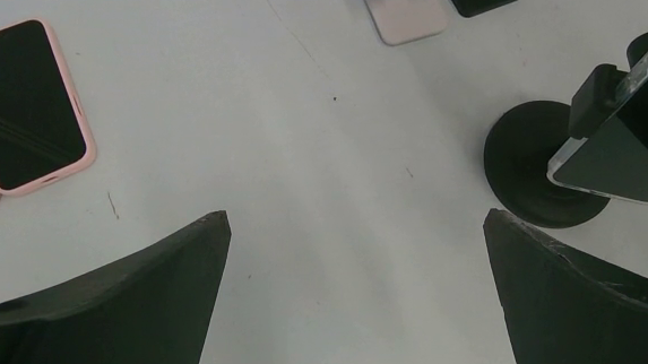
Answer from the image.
If you counted objects on each side of the photo's vertical midline, which side's count, right or left, would include the phone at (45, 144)? Answer: left
For someone standing behind the camera and looking the same way, is the phone to their right or left? Answer: left
